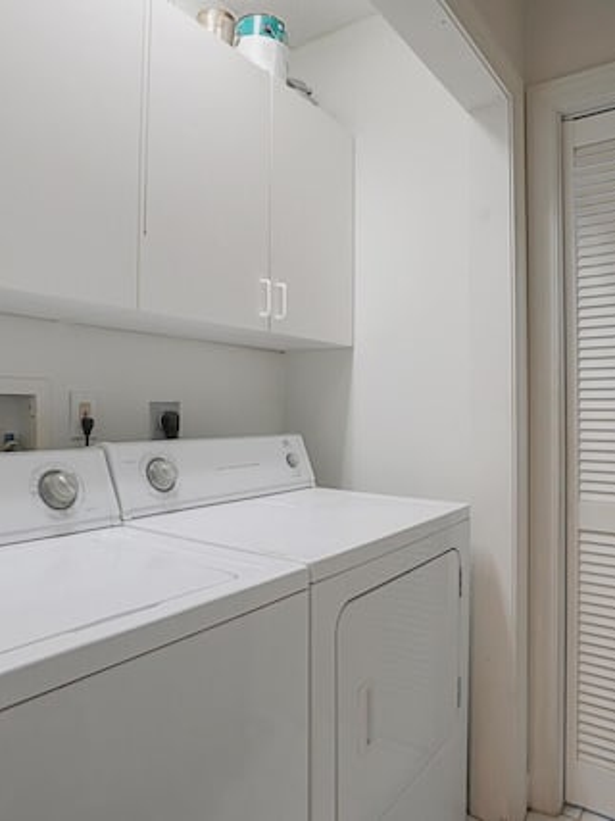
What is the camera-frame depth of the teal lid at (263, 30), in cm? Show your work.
Edges: (235, 27), (286, 32)
Real span across the view: about 16.5 cm
Span in pixels = sqrt((286 - 235)^2 + (32 - 27)^2) = 51 px
Focal length: about 580 px
Depth = focal length * real span / span in pixels = 580 * 16.5 / 51 = 187.6 cm
